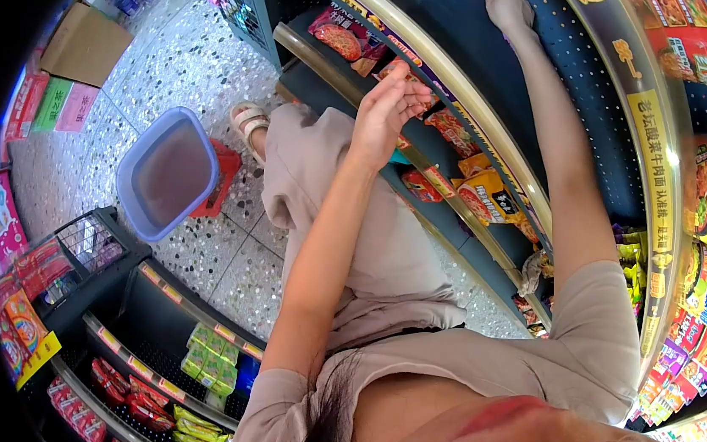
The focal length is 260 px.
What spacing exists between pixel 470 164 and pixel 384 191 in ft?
1.024

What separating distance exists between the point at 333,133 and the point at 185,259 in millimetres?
952

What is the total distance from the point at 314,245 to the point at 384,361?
16.9 centimetres

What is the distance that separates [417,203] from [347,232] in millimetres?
576

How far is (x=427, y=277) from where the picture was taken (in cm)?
45.7

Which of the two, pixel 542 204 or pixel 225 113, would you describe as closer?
pixel 542 204

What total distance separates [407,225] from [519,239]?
439 mm

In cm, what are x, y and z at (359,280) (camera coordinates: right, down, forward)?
(0.8, 9.3, 40.2)

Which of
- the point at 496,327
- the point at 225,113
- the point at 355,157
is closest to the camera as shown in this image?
the point at 355,157

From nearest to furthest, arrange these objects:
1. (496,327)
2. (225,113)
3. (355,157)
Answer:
1. (355,157)
2. (225,113)
3. (496,327)

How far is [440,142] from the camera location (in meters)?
0.561

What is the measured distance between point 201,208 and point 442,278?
2.944 ft

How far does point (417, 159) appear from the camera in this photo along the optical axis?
58.4cm

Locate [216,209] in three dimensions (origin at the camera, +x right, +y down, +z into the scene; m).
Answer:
(-0.534, -0.053, 0.911)

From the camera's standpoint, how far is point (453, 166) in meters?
0.575

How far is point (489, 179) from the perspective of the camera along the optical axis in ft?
1.608

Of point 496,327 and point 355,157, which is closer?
point 355,157

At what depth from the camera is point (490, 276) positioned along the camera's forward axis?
1.016 metres

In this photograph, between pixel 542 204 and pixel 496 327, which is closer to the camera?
pixel 542 204

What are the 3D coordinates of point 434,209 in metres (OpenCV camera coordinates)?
(0.278, -0.041, 0.872)

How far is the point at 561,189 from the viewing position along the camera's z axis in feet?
0.766

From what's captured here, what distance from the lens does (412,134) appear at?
565 mm

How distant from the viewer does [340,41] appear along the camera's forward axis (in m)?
0.445
